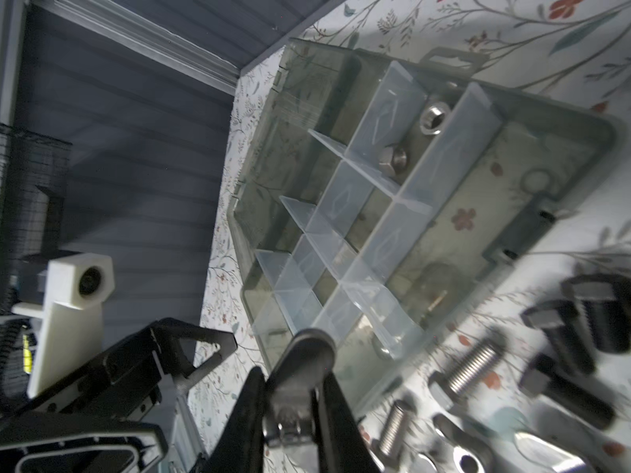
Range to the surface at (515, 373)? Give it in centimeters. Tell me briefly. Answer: Roughly 17.6 centimeters.
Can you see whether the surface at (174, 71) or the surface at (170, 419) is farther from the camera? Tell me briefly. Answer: The farther one is the surface at (170, 419).
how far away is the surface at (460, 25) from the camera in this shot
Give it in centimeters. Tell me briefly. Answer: The depth is 22.0 centimeters.
